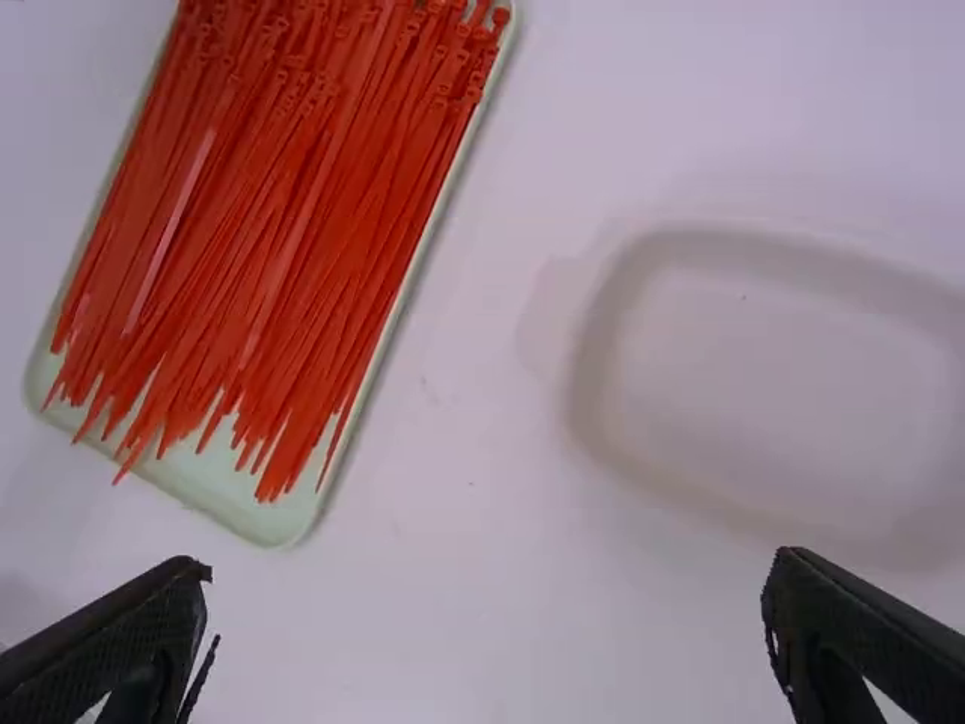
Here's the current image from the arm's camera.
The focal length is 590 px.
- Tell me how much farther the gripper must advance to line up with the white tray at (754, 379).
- 19.2 centimeters
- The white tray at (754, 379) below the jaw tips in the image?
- No
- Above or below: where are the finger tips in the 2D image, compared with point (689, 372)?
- Below
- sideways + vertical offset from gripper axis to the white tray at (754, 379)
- Right: 13.3 centimeters, down: 6.0 centimeters
